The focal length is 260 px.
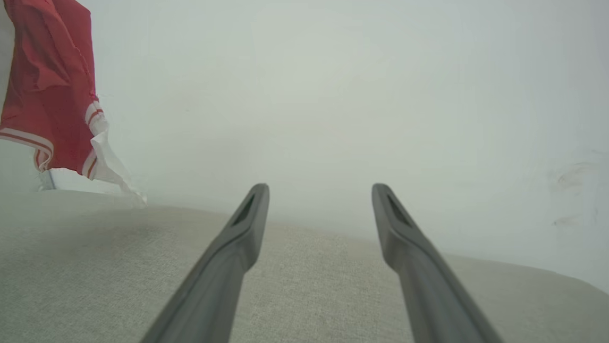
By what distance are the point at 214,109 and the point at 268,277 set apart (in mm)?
446

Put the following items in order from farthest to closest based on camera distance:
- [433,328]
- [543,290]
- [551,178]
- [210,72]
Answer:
1. [210,72]
2. [551,178]
3. [543,290]
4. [433,328]

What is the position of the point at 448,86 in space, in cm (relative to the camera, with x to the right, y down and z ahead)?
(27.4, -16.2, 47.7)

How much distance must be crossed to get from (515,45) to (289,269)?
1.761ft

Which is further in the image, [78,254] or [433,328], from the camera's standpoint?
[78,254]

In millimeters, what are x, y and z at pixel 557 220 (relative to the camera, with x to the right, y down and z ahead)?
(516, 100, 483)

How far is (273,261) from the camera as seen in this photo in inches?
13.53

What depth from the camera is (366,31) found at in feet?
1.610

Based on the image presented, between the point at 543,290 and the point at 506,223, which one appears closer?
the point at 543,290

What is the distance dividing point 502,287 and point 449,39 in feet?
1.380

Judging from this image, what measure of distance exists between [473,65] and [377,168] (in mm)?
262

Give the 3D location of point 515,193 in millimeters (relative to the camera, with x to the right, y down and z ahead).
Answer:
(427, 44, 492)

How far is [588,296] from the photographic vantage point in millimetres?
317

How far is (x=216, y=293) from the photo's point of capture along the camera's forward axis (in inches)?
2.61

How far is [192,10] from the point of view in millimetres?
570

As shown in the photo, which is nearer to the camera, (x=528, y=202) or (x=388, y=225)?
(x=388, y=225)

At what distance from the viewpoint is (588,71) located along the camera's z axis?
0.408 metres

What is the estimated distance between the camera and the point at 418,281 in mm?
65

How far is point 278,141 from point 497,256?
1.812ft

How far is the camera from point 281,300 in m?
0.278

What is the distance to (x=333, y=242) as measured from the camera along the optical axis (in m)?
0.407

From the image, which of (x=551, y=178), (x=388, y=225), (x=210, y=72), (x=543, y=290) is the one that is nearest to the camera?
(x=388, y=225)

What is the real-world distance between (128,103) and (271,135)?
0.401m
